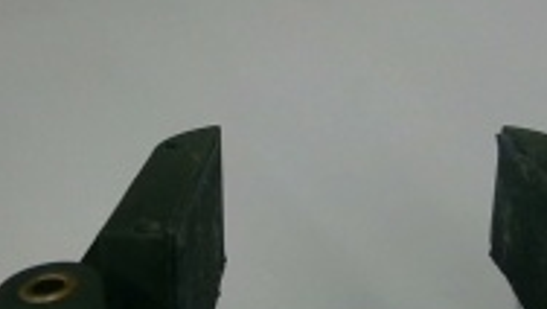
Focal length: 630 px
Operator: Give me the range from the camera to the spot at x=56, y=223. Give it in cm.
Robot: 22.8 cm
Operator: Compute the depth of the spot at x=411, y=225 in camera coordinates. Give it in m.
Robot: 0.203 m
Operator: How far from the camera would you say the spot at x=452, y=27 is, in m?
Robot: 0.254 m
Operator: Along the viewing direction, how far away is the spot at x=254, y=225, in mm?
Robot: 213 mm
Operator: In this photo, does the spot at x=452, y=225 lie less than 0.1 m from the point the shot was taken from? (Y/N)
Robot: N
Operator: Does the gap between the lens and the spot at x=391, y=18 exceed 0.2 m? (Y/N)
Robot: Y
